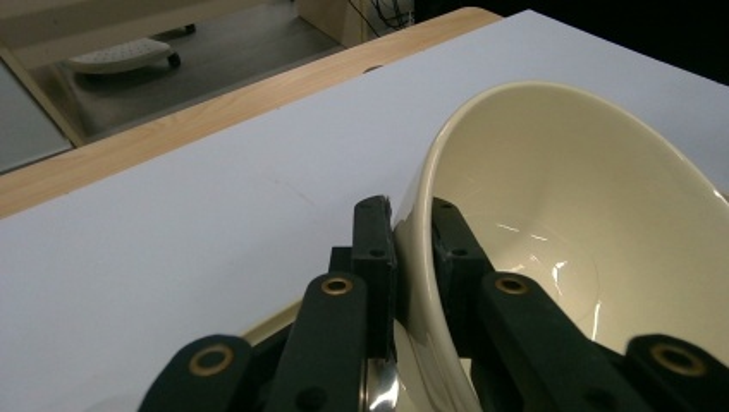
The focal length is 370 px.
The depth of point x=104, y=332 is 9.2 in.
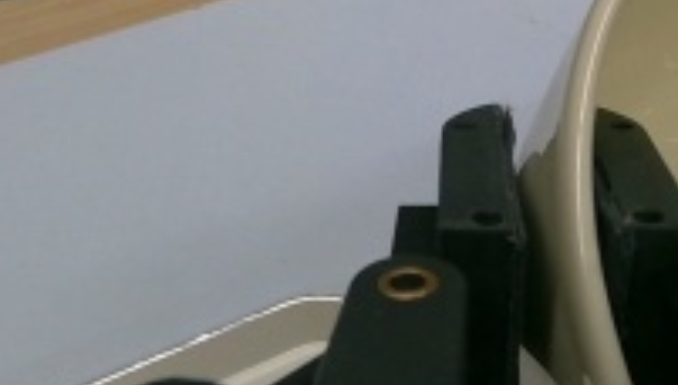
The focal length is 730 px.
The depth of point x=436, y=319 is 2.6 in.
